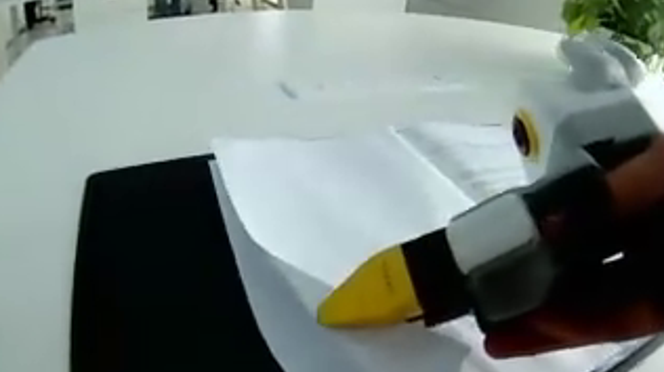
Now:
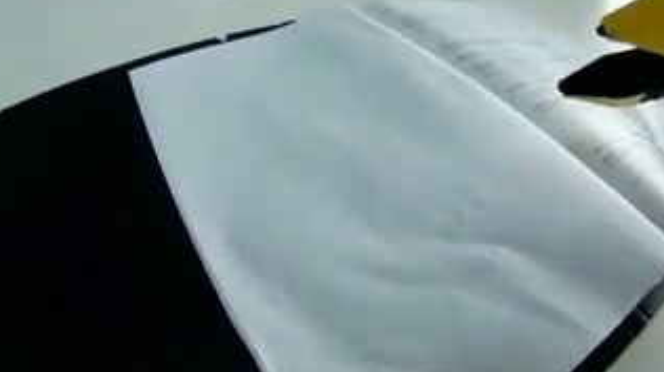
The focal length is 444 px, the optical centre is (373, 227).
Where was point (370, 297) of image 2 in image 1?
[367, 360]
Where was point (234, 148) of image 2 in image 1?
[285, 242]
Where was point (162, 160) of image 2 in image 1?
[231, 242]
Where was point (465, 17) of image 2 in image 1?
[486, 143]
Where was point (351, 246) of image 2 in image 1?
hidden
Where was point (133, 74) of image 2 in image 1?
[209, 165]
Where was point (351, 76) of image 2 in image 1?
[382, 194]
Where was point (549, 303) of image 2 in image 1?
out of view
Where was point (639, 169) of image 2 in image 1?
hidden
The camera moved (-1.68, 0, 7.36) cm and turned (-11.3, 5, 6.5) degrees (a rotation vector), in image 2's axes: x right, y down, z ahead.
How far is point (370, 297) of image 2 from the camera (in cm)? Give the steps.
In image 1: (367, 360)
Lens distortion: small
Without the rotation = (367, 360) rotated by (11.3, -5, -6.5) degrees = (339, 271)
Disparity in x = 339 - 370 = -31 px
Pixels from centre = 339 - 373 = -34 px
Depth = (focal length · move right - pixels from centre · move ahead) / disparity = (444 · (-1.68) - (-34) · 7.36) / (-31) = (-745.92 - (-250.24)) / (-31) = -495.68 / (-31) = 16.0 cm
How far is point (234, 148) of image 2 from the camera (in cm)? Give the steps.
In image 1: (285, 242)
Lens distortion: too large to triangulate
Estimated depth ≈ 20.7 cm
